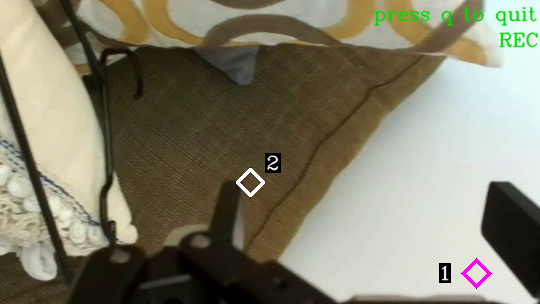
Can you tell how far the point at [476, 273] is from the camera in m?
Its depth is about 0.545 meters.
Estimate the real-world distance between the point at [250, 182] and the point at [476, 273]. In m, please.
Somewhere around 0.300 meters.
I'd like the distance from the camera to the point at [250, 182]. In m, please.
It's about 0.570 meters away.
